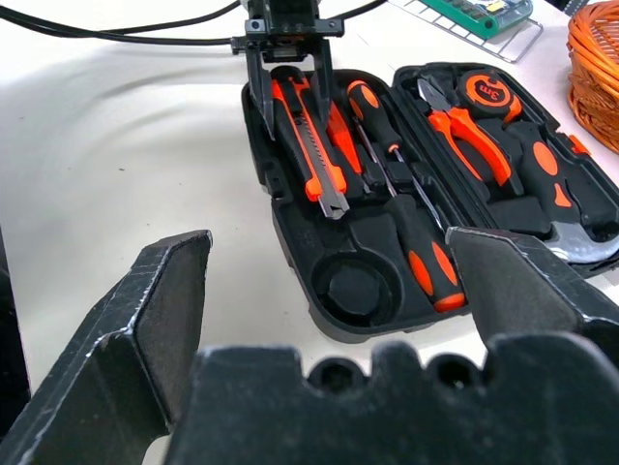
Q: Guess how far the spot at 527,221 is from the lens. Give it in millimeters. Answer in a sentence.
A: The z-distance from the camera to the spot at 527,221 is 280mm.
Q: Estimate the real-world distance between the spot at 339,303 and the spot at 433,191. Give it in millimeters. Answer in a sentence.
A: distance from the spot at 339,303 to the spot at 433,191 is roughly 122mm
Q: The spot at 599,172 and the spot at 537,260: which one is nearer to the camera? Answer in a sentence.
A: Looking at the spot at 599,172 and the spot at 537,260, the camera sits closer to the spot at 537,260.
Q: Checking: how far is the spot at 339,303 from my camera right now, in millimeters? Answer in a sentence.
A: The estimated depth of the spot at 339,303 from the camera is 229mm.
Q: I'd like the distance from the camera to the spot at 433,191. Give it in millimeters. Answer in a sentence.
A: The spot at 433,191 sits 289mm from the camera.
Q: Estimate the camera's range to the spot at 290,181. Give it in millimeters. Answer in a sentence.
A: In camera coordinates, the spot at 290,181 has a depth of 272mm.
